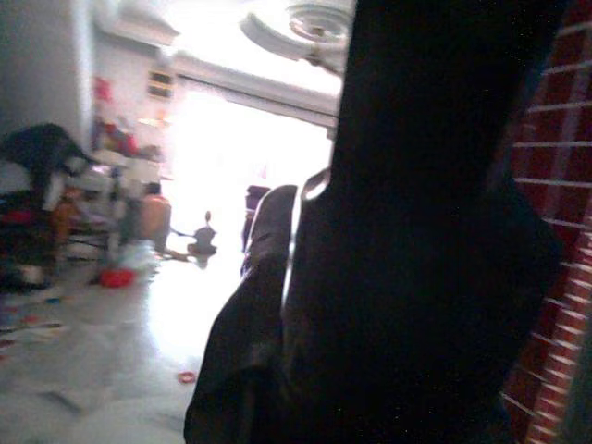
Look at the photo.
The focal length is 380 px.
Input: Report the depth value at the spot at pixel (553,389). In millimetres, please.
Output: 482 millimetres
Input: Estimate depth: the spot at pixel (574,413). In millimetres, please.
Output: 486 millimetres
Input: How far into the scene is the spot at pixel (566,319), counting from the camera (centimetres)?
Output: 47.6 centimetres
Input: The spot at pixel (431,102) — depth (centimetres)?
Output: 5.2 centimetres
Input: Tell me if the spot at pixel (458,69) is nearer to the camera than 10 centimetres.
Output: yes
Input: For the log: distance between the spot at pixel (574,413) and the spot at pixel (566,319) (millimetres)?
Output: 126 millimetres
